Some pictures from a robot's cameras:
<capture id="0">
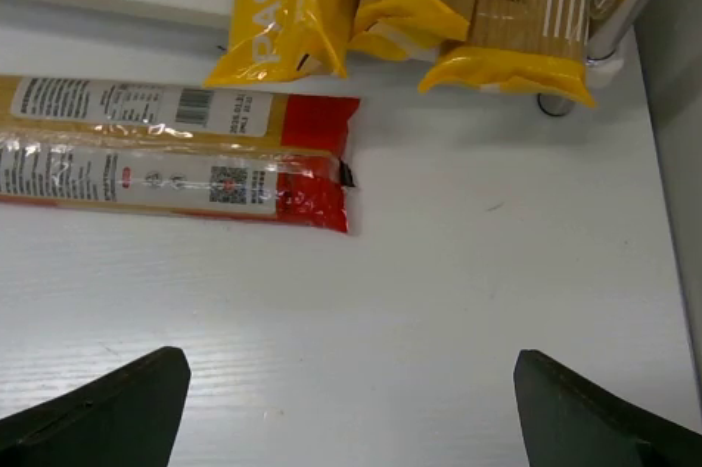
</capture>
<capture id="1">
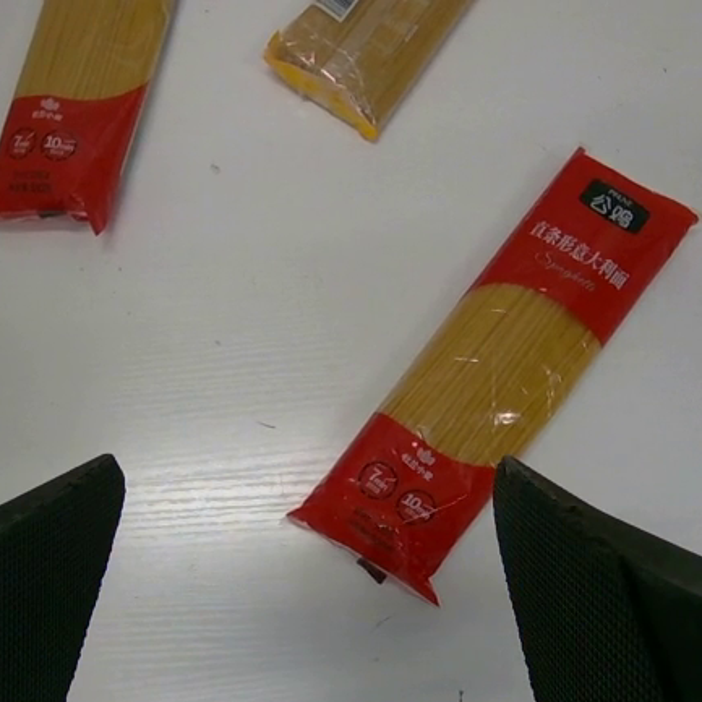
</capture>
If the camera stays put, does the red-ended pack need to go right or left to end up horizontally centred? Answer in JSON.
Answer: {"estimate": "left"}
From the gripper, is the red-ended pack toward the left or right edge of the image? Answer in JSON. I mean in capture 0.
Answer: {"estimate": "left"}
